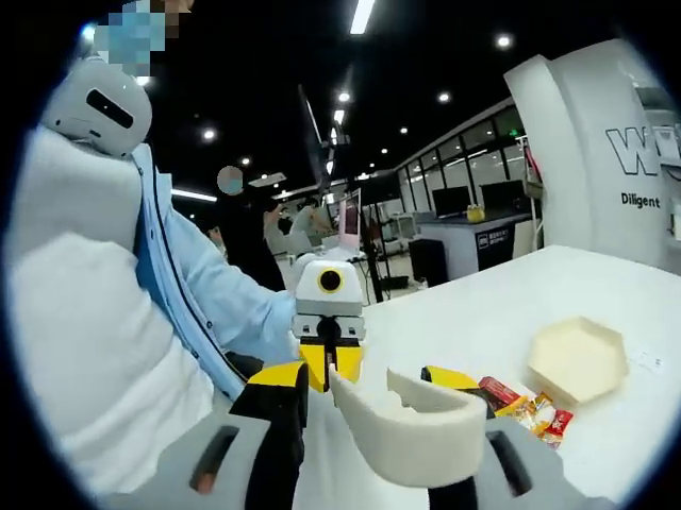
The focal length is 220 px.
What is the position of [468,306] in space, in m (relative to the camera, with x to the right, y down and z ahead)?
(0.312, 0.109, 0.544)

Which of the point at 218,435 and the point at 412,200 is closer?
the point at 218,435

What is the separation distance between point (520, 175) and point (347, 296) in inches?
151.18

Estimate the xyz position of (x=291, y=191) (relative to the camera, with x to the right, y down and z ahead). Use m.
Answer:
(-1.643, -1.985, 5.627)

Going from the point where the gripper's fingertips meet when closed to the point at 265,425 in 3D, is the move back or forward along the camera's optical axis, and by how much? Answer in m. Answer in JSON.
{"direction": "back", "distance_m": 0.073}

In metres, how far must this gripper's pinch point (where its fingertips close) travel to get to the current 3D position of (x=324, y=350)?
0.09

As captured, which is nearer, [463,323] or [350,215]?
[463,323]

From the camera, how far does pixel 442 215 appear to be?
2.80 meters

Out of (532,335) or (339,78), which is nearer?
(532,335)

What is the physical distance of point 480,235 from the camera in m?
2.00

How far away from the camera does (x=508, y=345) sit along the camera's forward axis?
34.6 centimetres

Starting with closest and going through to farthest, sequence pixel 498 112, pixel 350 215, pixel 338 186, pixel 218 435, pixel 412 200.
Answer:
pixel 218 435 < pixel 350 215 < pixel 498 112 < pixel 338 186 < pixel 412 200

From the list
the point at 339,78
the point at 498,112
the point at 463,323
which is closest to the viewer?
the point at 463,323

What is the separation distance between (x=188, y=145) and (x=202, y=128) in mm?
470

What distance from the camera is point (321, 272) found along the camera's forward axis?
250 millimetres

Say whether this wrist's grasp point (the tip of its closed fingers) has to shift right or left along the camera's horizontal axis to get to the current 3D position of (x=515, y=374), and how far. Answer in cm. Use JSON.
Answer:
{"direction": "right", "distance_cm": 26.1}

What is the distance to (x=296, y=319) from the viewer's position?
0.24 meters

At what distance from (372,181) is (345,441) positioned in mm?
2908

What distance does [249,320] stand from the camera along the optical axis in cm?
31.7

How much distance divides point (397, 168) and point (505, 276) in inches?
231.33

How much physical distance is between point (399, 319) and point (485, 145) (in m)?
4.10

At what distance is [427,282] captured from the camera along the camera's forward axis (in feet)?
9.32

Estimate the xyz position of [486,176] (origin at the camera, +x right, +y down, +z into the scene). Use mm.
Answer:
(2479, -1652, 3396)

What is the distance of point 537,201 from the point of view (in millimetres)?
1855

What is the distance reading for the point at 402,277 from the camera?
3034mm

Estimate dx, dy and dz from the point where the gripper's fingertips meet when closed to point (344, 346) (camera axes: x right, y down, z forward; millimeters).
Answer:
(-19, 23, 81)

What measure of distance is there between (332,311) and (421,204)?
591.2 centimetres
